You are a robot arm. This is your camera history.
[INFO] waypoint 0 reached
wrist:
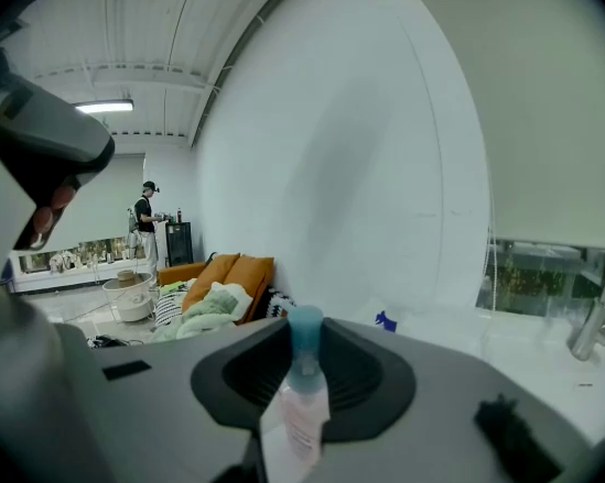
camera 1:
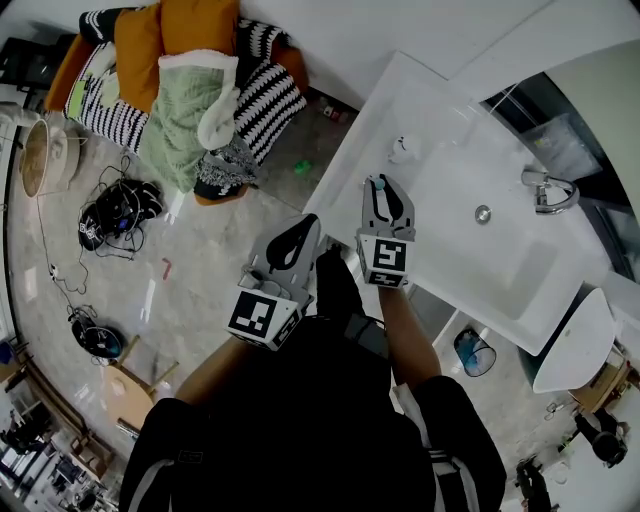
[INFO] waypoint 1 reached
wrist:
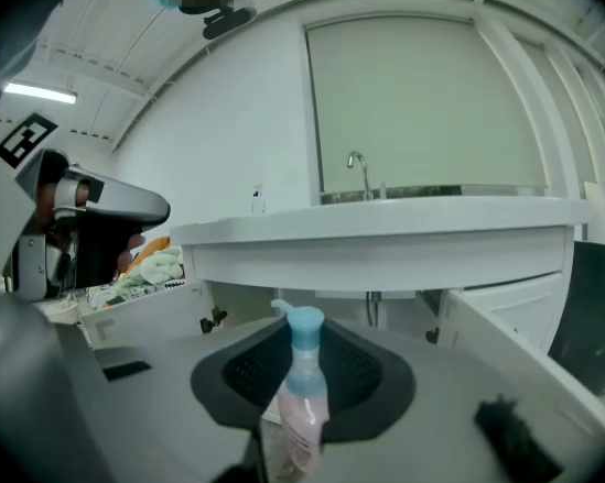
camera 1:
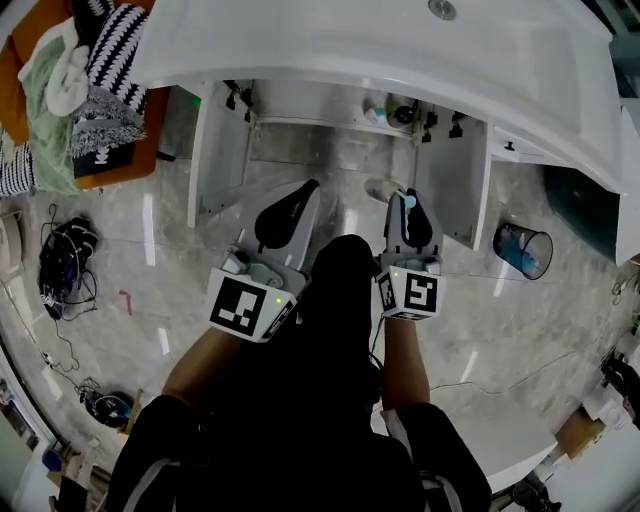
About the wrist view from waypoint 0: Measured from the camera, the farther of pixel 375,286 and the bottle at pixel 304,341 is pixel 375,286.
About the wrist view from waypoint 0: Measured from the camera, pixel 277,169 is 27 in away.
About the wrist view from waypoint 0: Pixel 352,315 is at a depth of 19 in.
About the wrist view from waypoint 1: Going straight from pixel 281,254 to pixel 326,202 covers 26 in.
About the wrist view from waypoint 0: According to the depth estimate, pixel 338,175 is 18 in from the camera.
